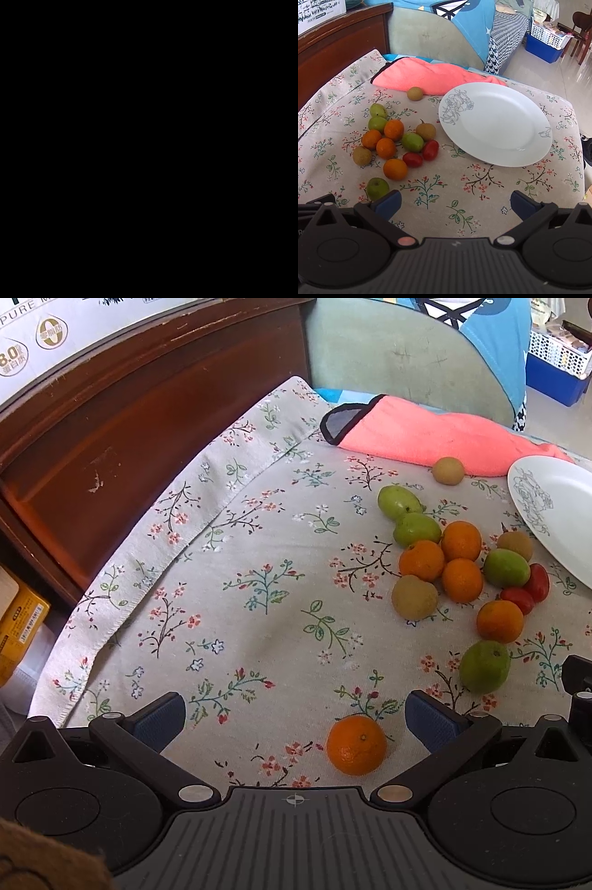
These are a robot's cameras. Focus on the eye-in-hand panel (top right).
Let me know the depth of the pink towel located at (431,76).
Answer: The pink towel located at (431,76) sits about 0.328 metres away.
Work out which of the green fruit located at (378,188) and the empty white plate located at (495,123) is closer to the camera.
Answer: Closer: the green fruit
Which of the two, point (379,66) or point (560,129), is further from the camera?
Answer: Point (379,66), it's more distant.
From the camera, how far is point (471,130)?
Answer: Close to 0.264 metres.
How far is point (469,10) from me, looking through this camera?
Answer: 0.302 metres.
